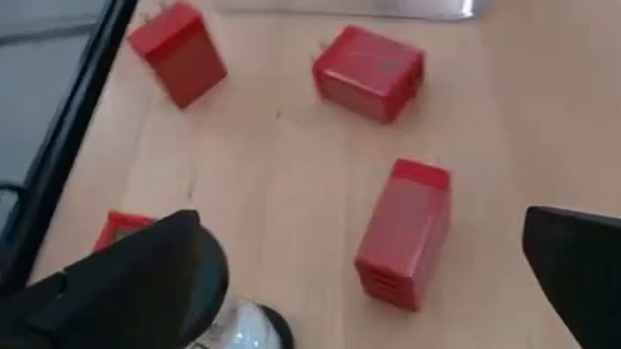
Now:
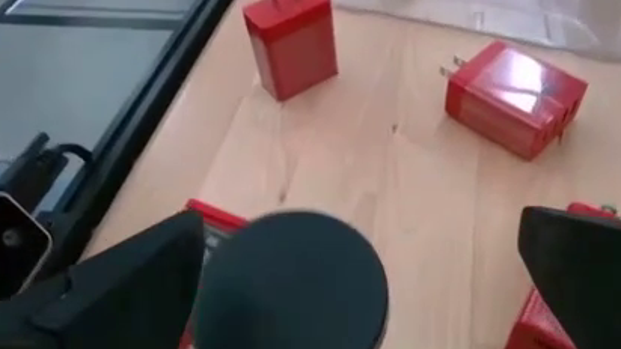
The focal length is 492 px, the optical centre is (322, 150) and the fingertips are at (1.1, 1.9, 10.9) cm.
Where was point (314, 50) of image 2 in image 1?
[199, 60]
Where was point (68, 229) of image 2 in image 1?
[13, 256]
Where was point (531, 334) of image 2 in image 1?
[367, 267]
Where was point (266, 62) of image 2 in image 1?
[159, 80]
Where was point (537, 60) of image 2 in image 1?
[383, 37]
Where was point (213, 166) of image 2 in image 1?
[129, 178]
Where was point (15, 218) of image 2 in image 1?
out of view
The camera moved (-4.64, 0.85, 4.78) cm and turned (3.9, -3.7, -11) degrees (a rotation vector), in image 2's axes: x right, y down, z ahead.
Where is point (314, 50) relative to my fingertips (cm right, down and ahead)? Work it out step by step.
Match in image 1: (199, 60)
Lens distortion: small
Without the rotation = (199, 60) rotated by (-3.9, 3.7, 11) degrees = (249, 77)
Disparity in x = 249 − 314 = -65 px
Pixels from centre = 249 − 322 = -73 px
Depth = (focal length × move right − pixels from centre × move ahead) ÷ disparity = (492 × (-4.64) − (-73) × 4.78) ÷ (-65) = (-2282.88 − (-348.94)) ÷ (-65) = -1933.94 ÷ (-65) = 29.8 cm
Right of the camera = (x − centre x) × depth ÷ focal length = (314 − 322) × 29.8 ÷ 492 = -0.5 cm
Down from the camera = (y − centre y) × depth ÷ focal length = (50 − 150) × 29.8 ÷ 492 = -6.1 cm
Offset = (right, down, depth) − fingertips = (-0.5, -6.1, 29.8) − (1.1, 1.9, 10.9) = (-1.6, -8.0, 18.9) cm
Between the fingers? no
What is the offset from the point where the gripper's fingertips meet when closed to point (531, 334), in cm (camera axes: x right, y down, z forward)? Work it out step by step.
Match in image 1: (367, 267)
Lens distortion: small
Without the rotation = (367, 267) rotated by (-3.9, 3.7, 11) degrees = (373, 313)
Disparity in x = 373 − 531 = -158 px
Pixels from centre = 373 − 322 = 51 px
Depth = (focal length × move right − pixels from centre × move ahead) ÷ disparity = (492 × (-4.64) − 51 × 4.78) ÷ (-158) = (-2282.88 − 243.78) ÷ (-158) = -2526.66 ÷ (-158) = 16.0 cm
Right of the camera = (x − centre x) × depth ÷ focal length = (531 − 322) × 16.0 ÷ 492 = 6.8 cm
Down from the camera = (y − centre y) × depth ÷ focal length = (334 − 150) × 16.0 ÷ 492 = 6.0 cm
Offset = (right, down, depth) − fingertips = (6.8, 6.0, 16.0) − (1.1, 1.9, 10.9) = (5.7, 4.1, 5.1) cm
Between the fingers? no
